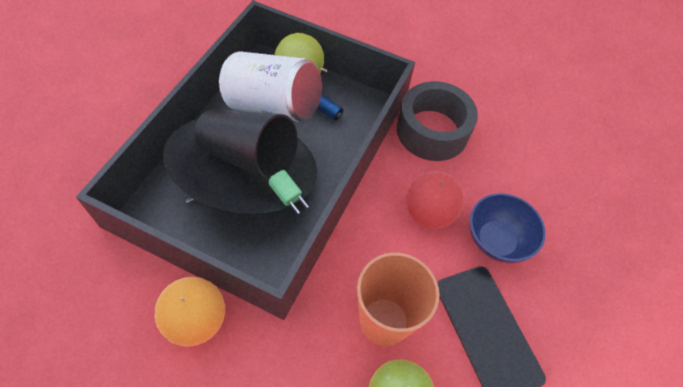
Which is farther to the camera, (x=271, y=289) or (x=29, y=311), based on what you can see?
(x=29, y=311)

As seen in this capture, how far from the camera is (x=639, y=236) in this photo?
65.4cm

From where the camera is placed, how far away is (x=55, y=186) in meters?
0.642

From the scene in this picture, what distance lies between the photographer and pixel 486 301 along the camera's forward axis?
58.7 cm

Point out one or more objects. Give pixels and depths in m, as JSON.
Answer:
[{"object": "cup", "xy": [242, 138], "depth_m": 0.565}, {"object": "plug", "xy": [286, 189], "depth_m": 0.574}, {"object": "bowl", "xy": [507, 228], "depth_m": 0.644}]

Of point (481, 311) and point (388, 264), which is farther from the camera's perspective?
point (481, 311)

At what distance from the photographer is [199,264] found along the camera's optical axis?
0.543m

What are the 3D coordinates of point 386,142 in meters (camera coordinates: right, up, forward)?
(0.064, 0.073, 0.709)

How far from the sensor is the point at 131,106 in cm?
71.6

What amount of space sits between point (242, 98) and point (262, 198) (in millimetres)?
124

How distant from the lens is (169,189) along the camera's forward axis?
645mm

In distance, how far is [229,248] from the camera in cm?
60.8

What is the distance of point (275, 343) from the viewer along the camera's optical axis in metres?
0.556

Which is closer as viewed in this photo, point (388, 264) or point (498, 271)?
point (388, 264)

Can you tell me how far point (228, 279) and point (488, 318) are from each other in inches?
11.82

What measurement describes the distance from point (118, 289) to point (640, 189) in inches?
27.40

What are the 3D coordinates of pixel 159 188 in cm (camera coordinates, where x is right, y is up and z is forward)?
(-23.7, 0.7, 64.6)

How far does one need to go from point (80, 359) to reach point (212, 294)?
0.163 m
